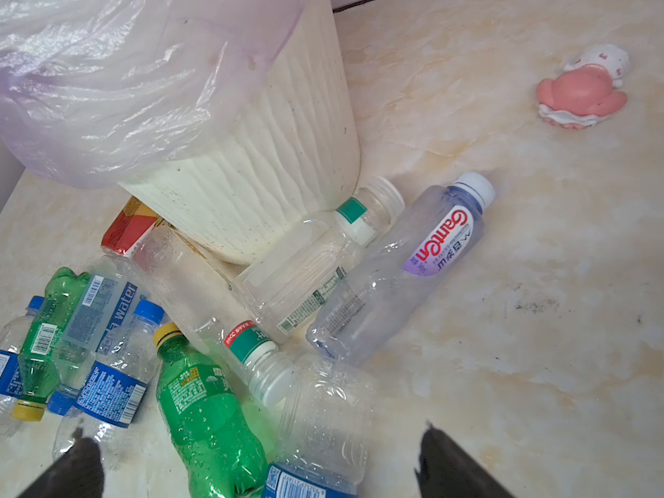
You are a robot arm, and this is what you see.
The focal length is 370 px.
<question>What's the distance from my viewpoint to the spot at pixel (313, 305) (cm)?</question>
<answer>32cm.</answer>
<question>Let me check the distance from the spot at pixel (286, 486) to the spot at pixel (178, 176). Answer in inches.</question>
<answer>8in.</answer>
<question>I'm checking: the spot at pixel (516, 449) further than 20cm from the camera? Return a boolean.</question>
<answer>True</answer>
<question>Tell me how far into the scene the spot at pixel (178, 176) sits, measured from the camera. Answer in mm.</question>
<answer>243mm.</answer>
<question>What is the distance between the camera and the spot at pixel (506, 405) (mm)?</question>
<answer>285mm.</answer>
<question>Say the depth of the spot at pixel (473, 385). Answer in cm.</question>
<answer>30cm.</answer>
